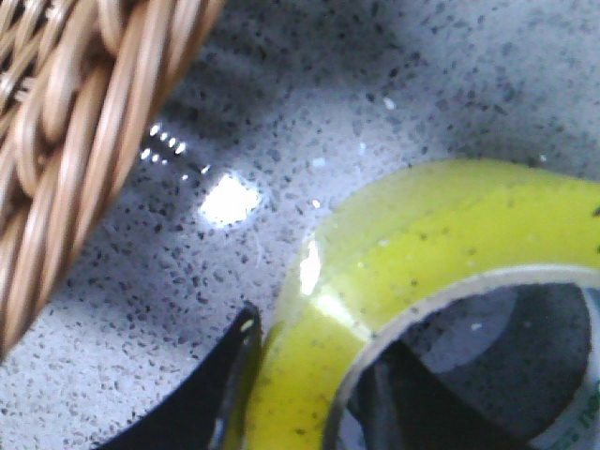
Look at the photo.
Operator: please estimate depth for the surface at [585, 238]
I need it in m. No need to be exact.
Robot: 0.08 m.
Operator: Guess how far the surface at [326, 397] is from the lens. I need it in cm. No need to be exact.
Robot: 8 cm.
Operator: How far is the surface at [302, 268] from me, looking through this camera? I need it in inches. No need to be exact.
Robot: 4 in.
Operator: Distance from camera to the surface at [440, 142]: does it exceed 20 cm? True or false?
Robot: False.
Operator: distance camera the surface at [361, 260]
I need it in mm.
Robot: 79 mm.
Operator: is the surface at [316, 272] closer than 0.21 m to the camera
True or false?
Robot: True.
